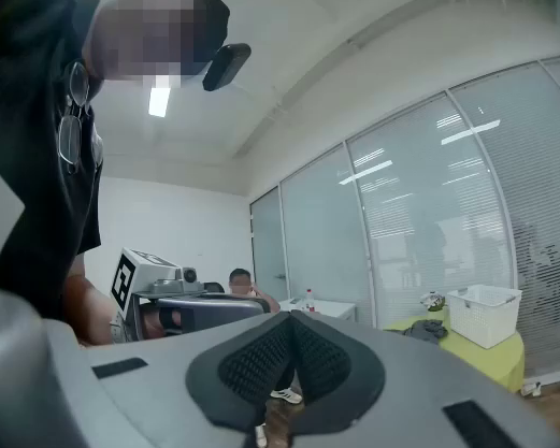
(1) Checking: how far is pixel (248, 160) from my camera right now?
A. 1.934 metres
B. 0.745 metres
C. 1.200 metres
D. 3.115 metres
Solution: D
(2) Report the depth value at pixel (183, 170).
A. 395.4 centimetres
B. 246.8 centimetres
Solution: B
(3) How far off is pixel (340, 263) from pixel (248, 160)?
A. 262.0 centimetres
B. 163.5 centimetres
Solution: A
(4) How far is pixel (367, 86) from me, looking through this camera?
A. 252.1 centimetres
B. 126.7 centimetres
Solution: B
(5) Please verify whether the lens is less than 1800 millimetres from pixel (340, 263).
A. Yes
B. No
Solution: A
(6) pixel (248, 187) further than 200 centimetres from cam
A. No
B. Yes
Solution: B
